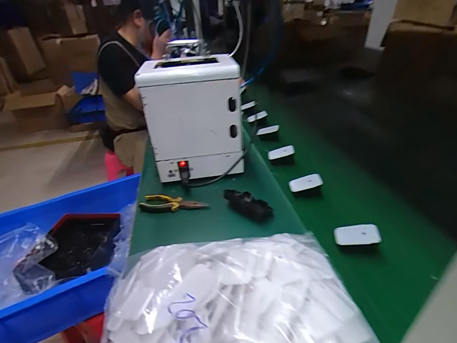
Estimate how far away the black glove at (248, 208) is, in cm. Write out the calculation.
Edge pixels: (223, 190), (271, 217)
True size across the line of sight ≈ 11.9 cm
Size in the image = sqrt((271 - 223)^2 + (217 - 190)^2) = 55 px
Focal length ≈ 260 px
Distance from the camera = focal length * true size / size in the image = 260 * 11.9 / 55 = 56.3 cm
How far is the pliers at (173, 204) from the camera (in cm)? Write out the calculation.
Edge pixels: (138, 204), (208, 204)
True size across the line of sight ≈ 15.9 cm
Size in the image = 208 - 138 = 70 px
Distance from the camera = focal length * true size / size in the image = 260 * 15.9 / 70 = 59.1 cm
